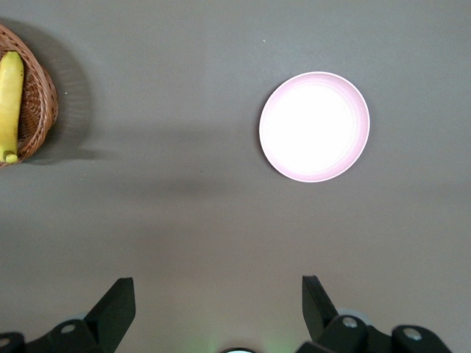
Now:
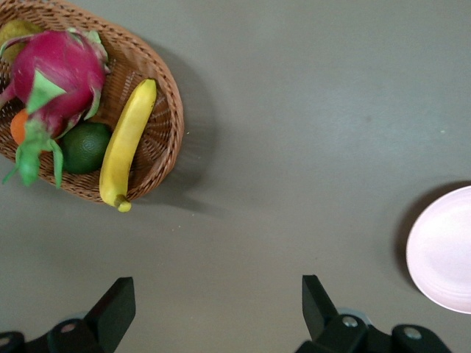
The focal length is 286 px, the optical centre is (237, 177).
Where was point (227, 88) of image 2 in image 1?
[85, 46]
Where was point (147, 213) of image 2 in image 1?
[56, 171]
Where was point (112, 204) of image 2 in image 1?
[2, 159]
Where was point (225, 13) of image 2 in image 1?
out of view
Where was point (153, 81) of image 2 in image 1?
[15, 53]
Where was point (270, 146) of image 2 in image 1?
[135, 87]
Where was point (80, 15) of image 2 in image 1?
out of view
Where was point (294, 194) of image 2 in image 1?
[167, 122]
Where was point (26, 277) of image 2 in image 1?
out of view
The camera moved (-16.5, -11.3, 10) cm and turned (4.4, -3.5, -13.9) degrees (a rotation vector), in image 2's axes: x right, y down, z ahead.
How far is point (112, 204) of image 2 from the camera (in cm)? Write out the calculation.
Same point in image 1: (2, 159)
Lens distortion: small
Without the rotation = (2, 159) rotated by (-4.4, 3.5, 13.9) degrees = (40, 130)
Parallax in y = 130 - 204 = -74 px
Pixels from centre = 130 - 177 = -47 px
Depth = (focal length × move down - pixels from centre × move ahead) / parallax = (286 × (-11.3) - (-47) × 10) / (-74) = (-3231.8 - (-470)) / (-74) = -2761.8 / (-74) = 37.3 cm
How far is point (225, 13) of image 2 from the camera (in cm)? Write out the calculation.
Same point in image 1: out of view, so can't triangulate
Depth by eye ≈ 41.3 cm
